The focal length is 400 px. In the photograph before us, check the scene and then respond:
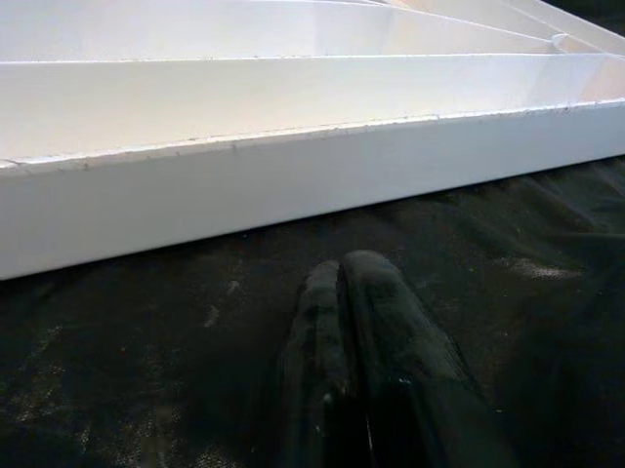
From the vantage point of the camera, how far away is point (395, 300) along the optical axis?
71 millimetres

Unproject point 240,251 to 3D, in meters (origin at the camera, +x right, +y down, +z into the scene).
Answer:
(-0.023, 0.007, 0.129)

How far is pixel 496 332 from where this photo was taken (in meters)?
0.13

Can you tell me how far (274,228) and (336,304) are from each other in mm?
67

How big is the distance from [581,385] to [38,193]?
14.9cm

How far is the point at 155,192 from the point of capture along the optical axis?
0.329 feet

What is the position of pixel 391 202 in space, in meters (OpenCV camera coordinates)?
(0.031, -0.011, 0.161)

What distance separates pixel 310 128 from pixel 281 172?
0.049 ft

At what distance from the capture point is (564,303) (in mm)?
138

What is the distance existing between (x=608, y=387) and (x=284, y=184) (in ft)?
0.36

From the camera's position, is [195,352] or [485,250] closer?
[195,352]

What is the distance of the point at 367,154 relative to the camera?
5.04 inches

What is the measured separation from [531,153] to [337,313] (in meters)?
0.15

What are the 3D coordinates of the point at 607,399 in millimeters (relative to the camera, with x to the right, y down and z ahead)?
(81, 47, 109)

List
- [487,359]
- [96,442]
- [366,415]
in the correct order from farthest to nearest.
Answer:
1. [487,359]
2. [96,442]
3. [366,415]

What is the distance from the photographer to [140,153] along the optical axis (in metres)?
0.09

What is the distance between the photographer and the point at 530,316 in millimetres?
132

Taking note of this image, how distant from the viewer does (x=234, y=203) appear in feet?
0.38

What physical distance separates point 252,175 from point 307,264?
0.04 metres

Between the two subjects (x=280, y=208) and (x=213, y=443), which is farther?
(x=280, y=208)

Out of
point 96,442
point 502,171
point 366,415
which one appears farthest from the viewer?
point 502,171

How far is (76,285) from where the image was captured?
11.1cm
